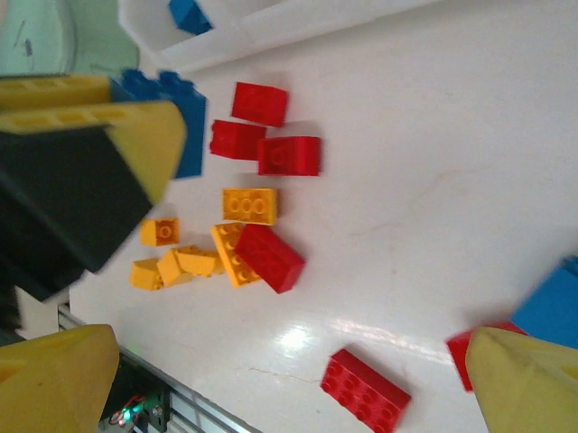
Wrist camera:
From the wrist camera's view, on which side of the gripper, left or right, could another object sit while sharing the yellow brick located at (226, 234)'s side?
left
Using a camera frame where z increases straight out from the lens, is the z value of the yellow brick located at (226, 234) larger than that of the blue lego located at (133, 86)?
yes
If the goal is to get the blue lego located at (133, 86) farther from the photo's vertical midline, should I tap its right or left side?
right
